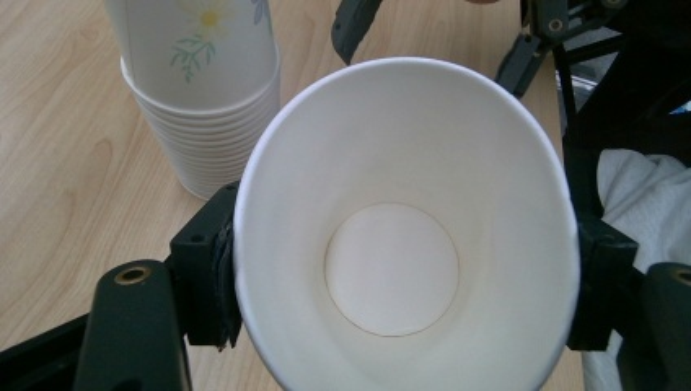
Could you estimate how far pixel (194,85) is from the camera? Use a full sentence.
From where the picture was taken, pixel (194,85) is about 5.7 inches away.

Tell me which of pixel (413,49) and pixel (515,341) is more distant from the lens. Use a full sentence.
Between pixel (413,49) and pixel (515,341), the object deeper in the scene is pixel (413,49).

Pixel (362,165) is less than 7 inches from camera, true?
yep

distance from camera to pixel (672,240)? Use a full sentence.
The range from the camera to pixel (672,240) is 10.0 inches.

Need depth of pixel (488,155) from the camera. Use a full sentence.
From where the picture was taken, pixel (488,155) is about 3.5 inches away.

Guess how far pixel (41,109) is from the lens. Use a full sentence.
Pixel (41,109) sits 9.7 inches from the camera.

